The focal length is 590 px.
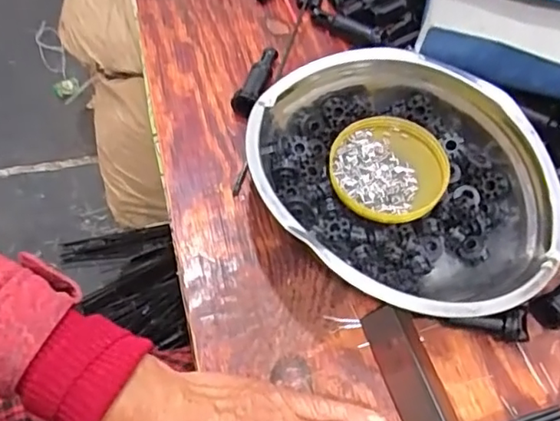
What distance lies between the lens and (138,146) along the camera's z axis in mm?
1082

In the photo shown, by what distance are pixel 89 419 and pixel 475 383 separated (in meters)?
0.244

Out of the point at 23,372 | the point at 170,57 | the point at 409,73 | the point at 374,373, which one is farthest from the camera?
the point at 170,57

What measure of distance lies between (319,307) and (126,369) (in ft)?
0.453

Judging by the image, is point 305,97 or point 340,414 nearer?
point 340,414

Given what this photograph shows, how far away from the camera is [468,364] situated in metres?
0.398

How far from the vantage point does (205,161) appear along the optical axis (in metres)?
0.445

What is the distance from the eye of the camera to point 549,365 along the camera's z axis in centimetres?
40.4

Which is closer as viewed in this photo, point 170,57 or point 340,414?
point 340,414

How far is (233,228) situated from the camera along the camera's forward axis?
426mm

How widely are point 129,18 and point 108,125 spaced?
0.964ft

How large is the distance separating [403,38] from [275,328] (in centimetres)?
27.5

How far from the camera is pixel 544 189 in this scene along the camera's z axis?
0.408m

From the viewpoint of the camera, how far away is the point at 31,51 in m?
1.497

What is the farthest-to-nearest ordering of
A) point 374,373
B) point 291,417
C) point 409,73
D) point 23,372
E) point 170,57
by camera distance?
point 170,57 → point 409,73 → point 374,373 → point 291,417 → point 23,372

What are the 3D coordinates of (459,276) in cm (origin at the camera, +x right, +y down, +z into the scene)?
(12.8, 4.8, 42.3)

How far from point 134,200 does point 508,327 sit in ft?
3.085

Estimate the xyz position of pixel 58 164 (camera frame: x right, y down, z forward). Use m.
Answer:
(-0.504, -0.106, 1.344)

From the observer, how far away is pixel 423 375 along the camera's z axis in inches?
14.76

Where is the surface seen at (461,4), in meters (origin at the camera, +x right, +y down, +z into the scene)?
(0.148, -0.167, 0.481)

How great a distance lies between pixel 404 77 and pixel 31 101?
3.912ft

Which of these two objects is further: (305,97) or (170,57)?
(170,57)

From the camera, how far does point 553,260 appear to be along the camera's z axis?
384 mm
